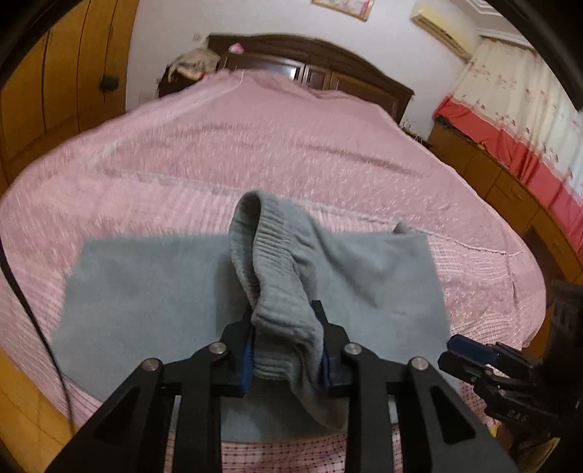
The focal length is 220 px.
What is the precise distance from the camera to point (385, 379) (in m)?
0.060

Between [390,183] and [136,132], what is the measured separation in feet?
1.742

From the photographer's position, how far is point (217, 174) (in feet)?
0.939

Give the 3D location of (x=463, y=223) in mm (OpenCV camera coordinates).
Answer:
(434, -59, 404)

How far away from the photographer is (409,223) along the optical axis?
32.2 centimetres

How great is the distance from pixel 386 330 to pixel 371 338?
0.022 m

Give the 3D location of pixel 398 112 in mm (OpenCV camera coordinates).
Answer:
(1233, -1442, 1807)

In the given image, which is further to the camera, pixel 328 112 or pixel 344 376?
pixel 328 112

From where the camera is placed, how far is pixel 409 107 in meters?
1.804

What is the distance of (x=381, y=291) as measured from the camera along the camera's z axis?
0.644 ft

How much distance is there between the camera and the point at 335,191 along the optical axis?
32.4cm

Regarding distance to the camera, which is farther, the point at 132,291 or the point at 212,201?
the point at 212,201

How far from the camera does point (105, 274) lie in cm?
15.7

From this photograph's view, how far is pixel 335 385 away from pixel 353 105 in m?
1.832

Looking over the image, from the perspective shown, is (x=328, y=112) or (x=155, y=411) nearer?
(x=155, y=411)

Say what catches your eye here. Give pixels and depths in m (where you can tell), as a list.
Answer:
- black cable (32, 312)
- pink bed (254, 145): 0.380 m
- ribbed waistband (276, 276)

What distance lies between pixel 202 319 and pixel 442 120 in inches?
114.74

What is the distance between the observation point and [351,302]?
6.94 inches
